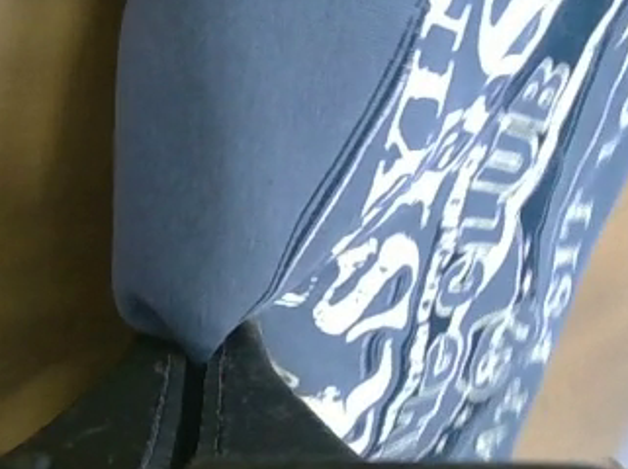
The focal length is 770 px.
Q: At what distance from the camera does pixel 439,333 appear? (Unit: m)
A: Roughly 0.21 m from the viewpoint.
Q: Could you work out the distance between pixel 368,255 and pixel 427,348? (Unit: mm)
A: Somewhere around 47 mm.
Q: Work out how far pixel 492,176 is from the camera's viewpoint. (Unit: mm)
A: Its depth is about 205 mm.
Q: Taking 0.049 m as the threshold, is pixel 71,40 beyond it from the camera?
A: Yes.
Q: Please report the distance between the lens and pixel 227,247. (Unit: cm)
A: Close to 12 cm.
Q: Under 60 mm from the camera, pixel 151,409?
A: No.
